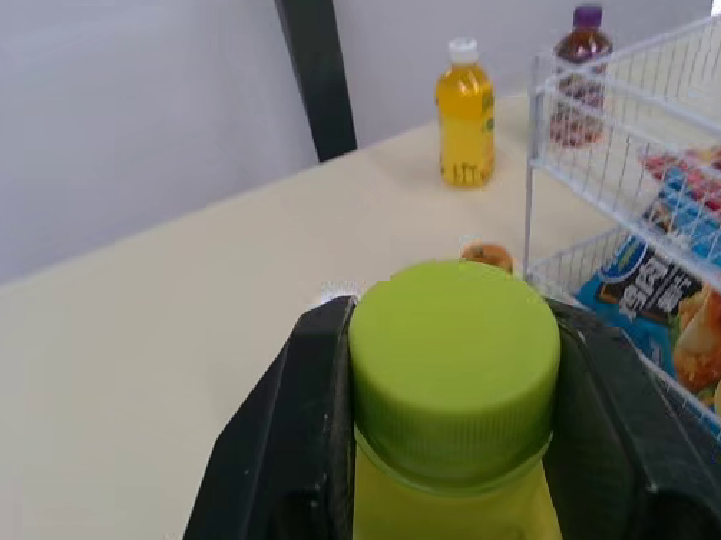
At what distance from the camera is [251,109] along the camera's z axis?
779 mm

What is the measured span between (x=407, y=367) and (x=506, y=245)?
1.596ft

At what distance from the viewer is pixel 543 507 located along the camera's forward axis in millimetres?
89

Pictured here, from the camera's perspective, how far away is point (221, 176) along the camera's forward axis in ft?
2.658

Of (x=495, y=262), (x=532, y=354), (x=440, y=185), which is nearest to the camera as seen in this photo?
(x=532, y=354)

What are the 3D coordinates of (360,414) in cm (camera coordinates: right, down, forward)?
(0.0, 2.1, 8.1)

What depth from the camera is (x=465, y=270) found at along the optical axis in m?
0.087

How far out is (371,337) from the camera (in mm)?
80

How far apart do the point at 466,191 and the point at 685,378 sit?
1.097 ft

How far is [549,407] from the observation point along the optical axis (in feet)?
0.254

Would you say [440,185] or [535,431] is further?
[440,185]

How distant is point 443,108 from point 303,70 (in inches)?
11.13

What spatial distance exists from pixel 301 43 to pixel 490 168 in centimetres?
31.9

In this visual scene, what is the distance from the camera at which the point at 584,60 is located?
0.579 m

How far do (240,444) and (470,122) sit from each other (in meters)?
0.542

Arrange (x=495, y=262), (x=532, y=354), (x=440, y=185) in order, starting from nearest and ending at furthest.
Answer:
(x=532, y=354), (x=495, y=262), (x=440, y=185)

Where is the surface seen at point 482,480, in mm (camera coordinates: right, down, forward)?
(17, 30, 78)

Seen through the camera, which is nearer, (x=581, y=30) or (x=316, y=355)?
(x=316, y=355)

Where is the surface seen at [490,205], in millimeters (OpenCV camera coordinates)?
(141, -69, 599)

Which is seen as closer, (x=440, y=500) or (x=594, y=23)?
(x=440, y=500)

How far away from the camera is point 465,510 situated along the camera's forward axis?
0.084 m

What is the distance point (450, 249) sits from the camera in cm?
55.3
